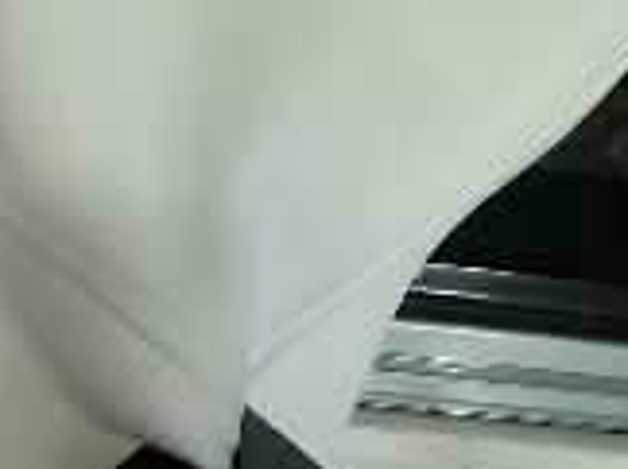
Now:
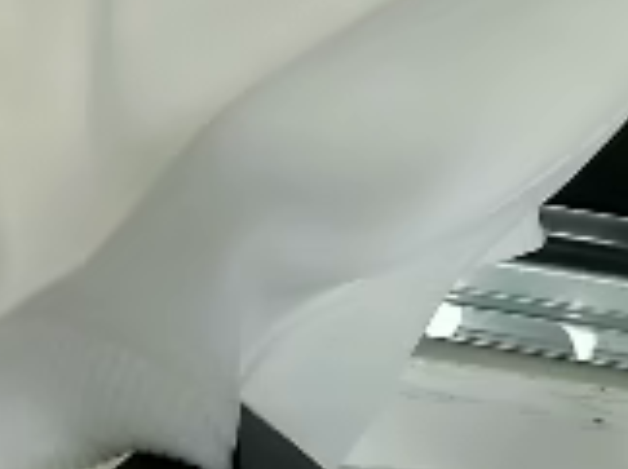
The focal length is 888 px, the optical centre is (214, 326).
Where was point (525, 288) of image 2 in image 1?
[391, 341]
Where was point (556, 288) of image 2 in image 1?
[420, 340]
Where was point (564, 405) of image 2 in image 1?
[434, 456]
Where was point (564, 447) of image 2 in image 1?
out of view
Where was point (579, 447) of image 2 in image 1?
out of view
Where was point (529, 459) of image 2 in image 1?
out of view
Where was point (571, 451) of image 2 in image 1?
out of view
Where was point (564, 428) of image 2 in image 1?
out of view
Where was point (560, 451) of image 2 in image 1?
out of view
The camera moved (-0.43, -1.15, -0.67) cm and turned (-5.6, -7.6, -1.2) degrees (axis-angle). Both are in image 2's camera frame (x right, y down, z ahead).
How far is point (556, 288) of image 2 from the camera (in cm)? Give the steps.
In image 1: (420, 340)
Lens distortion: small
With the camera's turn undone = (420, 340) rotated by (5.6, 7.6, 1.2) degrees = (550, 257)
Shift in y = 257 - 288 = -31 px
Pixels from centre = 257 - 326 = -69 px
Depth = (focal length * move down - pixels from centre * move ahead) / shift = (888 * (-1.15) - (-69) * (-0.67)) / (-31) = (-1021.2 - 46.23) / (-31) = -1067.43 / (-31) = 34.4 cm
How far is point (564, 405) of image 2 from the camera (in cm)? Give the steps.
In image 1: (434, 456)
Lens distortion: small
With the camera's turn undone = (434, 456) rotated by (5.6, 7.6, 1.2) degrees = (559, 378)
Shift in y = 378 - 405 = -27 px
Pixels from centre = 378 - 326 = 52 px
Depth = (focal length * move down - pixels from centre * move ahead) / shift = (888 * (-1.15) - 52 * (-0.67)) / (-27) = (-1021.2 - (-34.84)) / (-27) = -986.36 / (-27) = 36.5 cm
